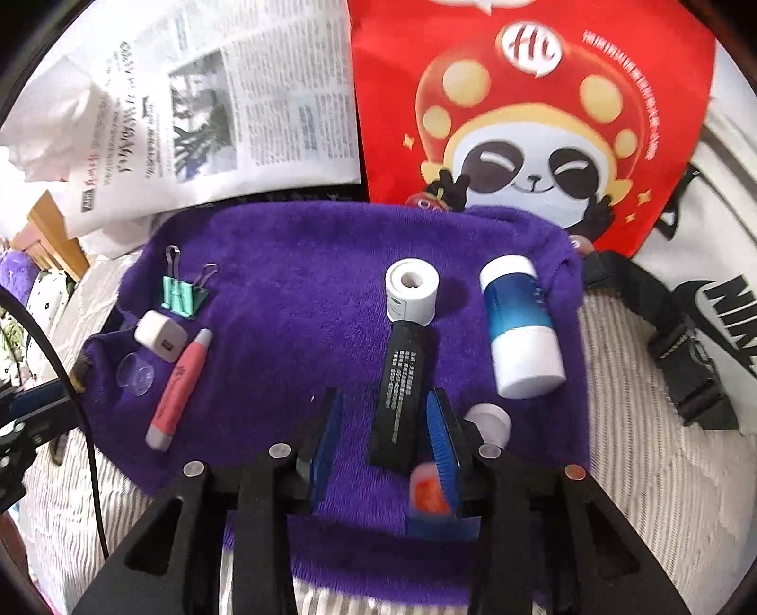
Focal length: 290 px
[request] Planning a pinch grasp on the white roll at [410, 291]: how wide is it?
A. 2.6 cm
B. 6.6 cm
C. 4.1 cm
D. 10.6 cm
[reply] A.
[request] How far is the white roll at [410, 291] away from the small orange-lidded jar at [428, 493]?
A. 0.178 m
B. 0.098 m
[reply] B.
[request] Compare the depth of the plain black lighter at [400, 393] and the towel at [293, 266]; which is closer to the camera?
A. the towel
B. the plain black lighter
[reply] B.
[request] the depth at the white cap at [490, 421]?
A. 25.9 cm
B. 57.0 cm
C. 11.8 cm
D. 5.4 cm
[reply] C.
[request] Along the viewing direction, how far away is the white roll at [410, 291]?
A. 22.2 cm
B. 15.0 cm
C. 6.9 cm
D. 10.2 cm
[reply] B.
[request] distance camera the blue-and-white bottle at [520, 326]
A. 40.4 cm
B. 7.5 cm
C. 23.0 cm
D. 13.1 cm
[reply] D.
